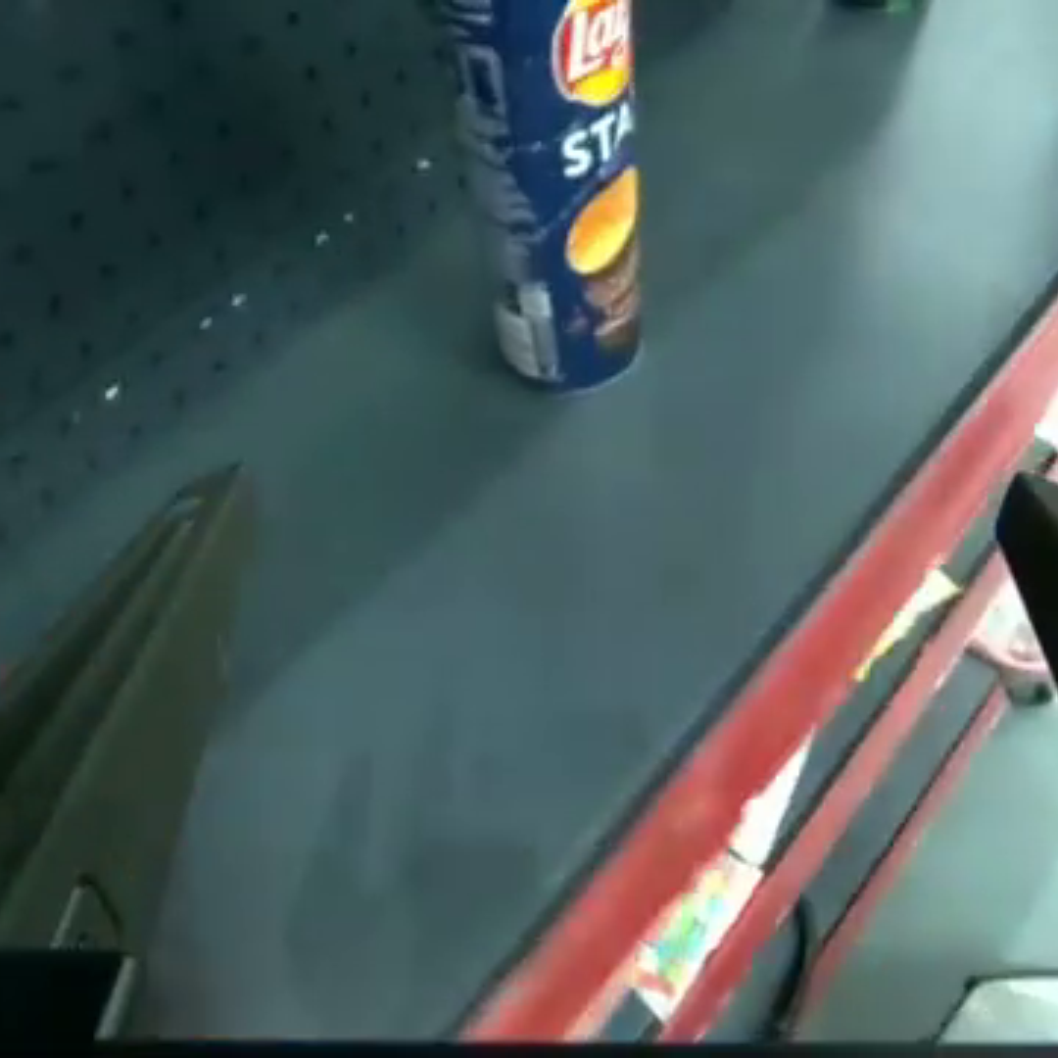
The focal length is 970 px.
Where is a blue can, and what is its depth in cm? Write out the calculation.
Pixel: (562, 204)
Edge pixels: (477, 197), (639, 189)
Size in the image = sqrt((639 - 477)^2 + (197 - 189)^2) = 162 px
Real size ≈ 6.3 cm
Depth = focal length * real size / size in the image = 970 * 6.3 / 162 = 37.7 cm
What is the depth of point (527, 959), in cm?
30.7
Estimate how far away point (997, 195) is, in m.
0.511
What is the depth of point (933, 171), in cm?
53.2
